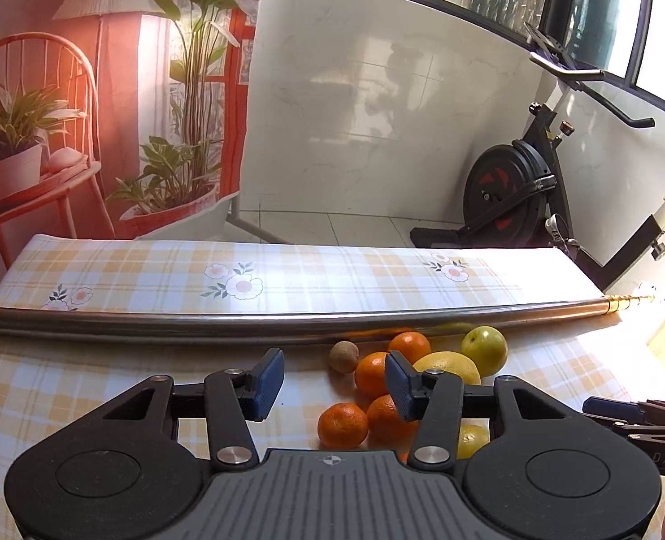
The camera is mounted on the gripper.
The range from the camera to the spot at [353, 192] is 1451 millimeters.
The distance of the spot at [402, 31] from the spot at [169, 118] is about 912 millimeters.
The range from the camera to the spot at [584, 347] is 341 millimeters.
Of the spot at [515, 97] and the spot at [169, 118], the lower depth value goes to the spot at [169, 118].
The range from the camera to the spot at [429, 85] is 1192 millimeters.
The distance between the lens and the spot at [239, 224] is 1189 millimeters.
